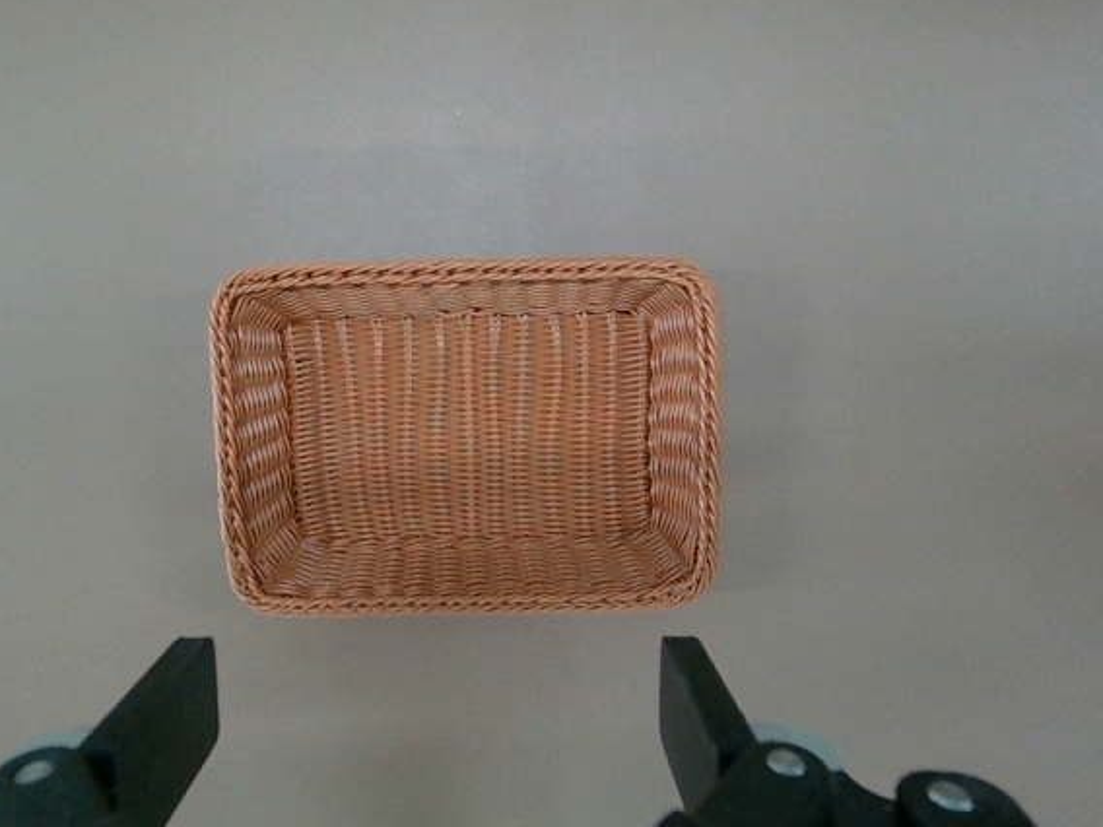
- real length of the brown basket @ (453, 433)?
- About 0.34 m.
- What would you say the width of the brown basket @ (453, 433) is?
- I'd say 0.24 m.
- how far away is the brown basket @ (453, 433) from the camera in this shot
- 0.57 m or so.
